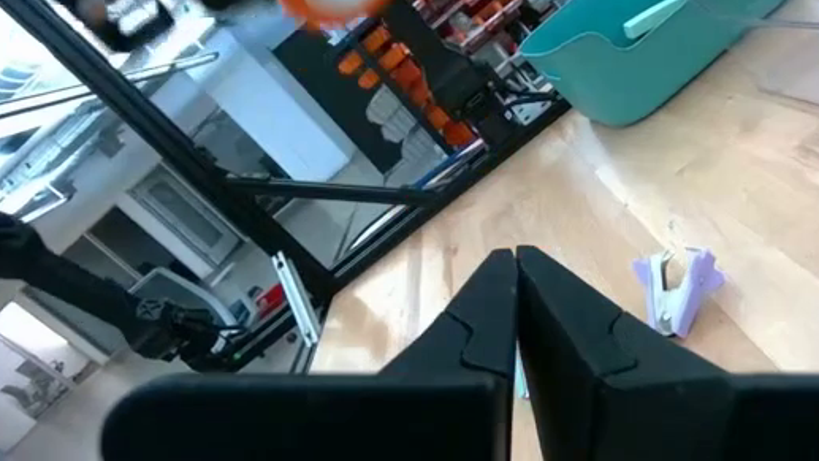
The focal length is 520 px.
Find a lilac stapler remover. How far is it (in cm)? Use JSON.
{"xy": [672, 303], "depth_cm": 30.1}
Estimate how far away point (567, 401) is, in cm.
6.9
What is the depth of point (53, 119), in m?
4.04
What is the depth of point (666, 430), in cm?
4.3
